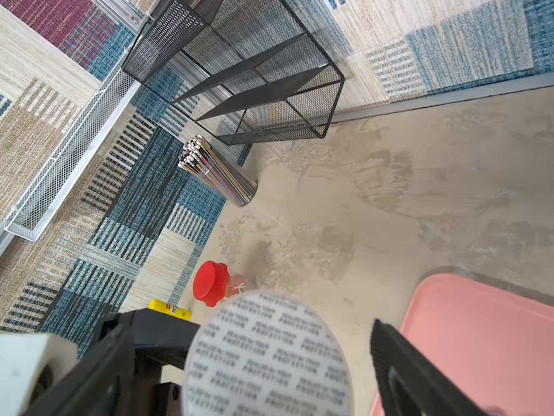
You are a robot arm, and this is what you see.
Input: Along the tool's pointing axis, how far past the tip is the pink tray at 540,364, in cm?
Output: 9.2 centimeters.
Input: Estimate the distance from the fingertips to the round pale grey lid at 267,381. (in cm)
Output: 1.6 centimeters.
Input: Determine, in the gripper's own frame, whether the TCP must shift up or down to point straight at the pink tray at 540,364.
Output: Down.
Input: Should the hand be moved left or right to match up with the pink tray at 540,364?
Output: Right.
